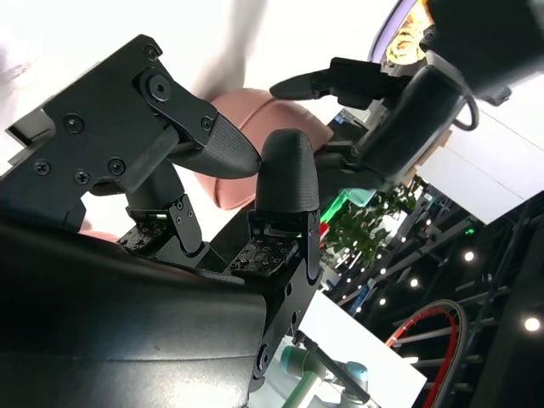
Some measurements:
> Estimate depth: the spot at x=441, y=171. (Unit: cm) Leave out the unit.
224.2
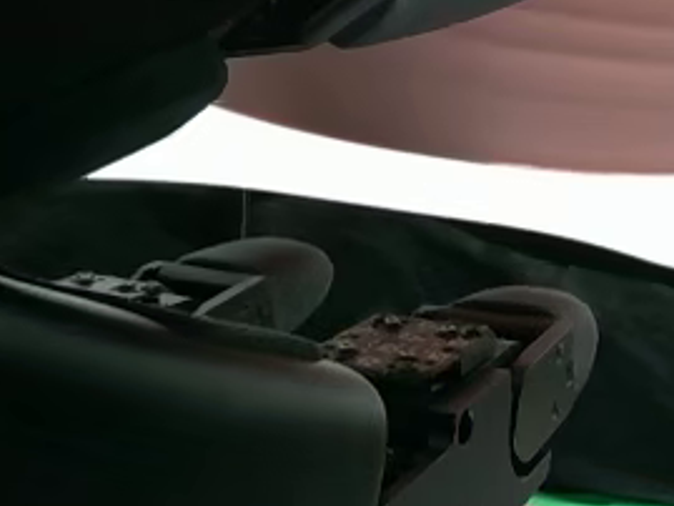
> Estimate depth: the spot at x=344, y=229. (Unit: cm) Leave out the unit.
80.6
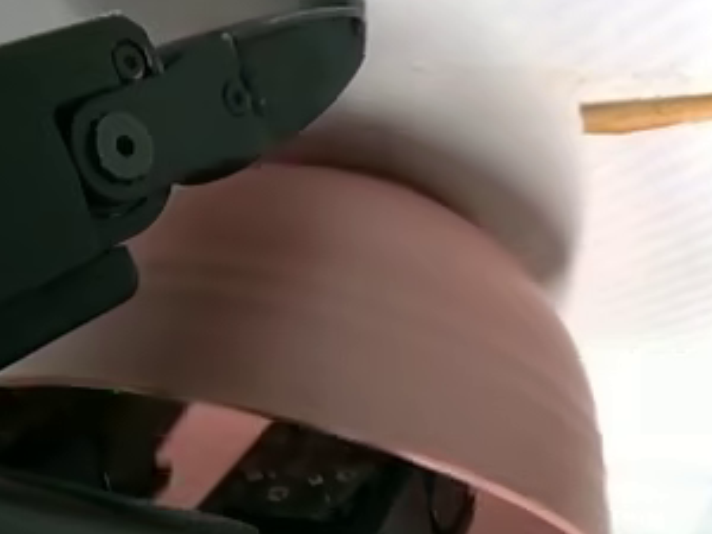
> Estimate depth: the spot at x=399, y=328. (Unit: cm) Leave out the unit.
12.9
